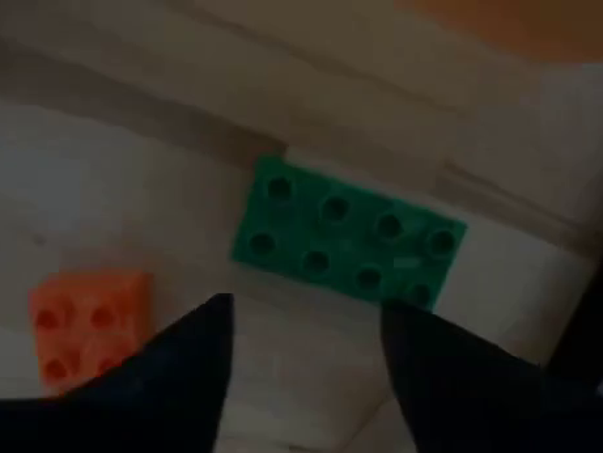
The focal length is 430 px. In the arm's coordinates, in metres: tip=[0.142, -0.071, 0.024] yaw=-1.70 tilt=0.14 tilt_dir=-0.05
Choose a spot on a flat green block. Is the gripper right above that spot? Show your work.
Flat green block: at (345, 249)
Going straight down, the gripper lands at: (309, 288)
Error right in the picture ≈ 0.011 m
Error up in the picture ≈ 0.011 m
Picture right, in the arm's axes = (cos(yaw), sin(yaw)) = (cos(-1.70), sin(-1.70)) = (-0.129, -0.992)
Picture up, in the arm's axes = (-sin(yaw), cos(yaw)) = (0.992, -0.129)
Move = error right × picture right + error up × picture up = 0.011 × (-0.129, -0.992) + 0.011 × (0.992, -0.129) = (0.009, -0.012) m
New position = tip + move = (0.142, -0.071) + (0.009, -0.012) = (0.151, -0.083) m
Length of the move = √(0.009² + (-0.012)²) = 0.015 m
Lined up (within 0.02 m)? 0.015 < 0.02, so yes
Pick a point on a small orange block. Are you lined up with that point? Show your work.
Small orange block: at (85, 326)
Going straight down, the gripper lands at: (309, 288)
Error right in the picture ≈ -0.067 m
Error up in the picture ≈ -0.013 m
Picture right, in the arm's axes = (cos(yaw), sin(yaw)) = (cos(-1.70), sin(-1.70)) = (-0.129, -0.992)
Picture up, in the arm's axes = (-sin(yaw), cos(yaw)) = (0.992, -0.129)
Move = error right × picture right + error up × picture up = -0.067 × (-0.129, -0.992) + (-0.013) × (0.992, -0.129) = (-0.004, 0.068) m
New position = tip + move = (0.142, -0.071) + (-0.004, 0.068) = (0.138, -0.003) m
Length of the move = √((-0.004)² + 0.068²) = 0.068 m
Lined up (within 0.02 m)? 0.068 ≥ 0.02, so no
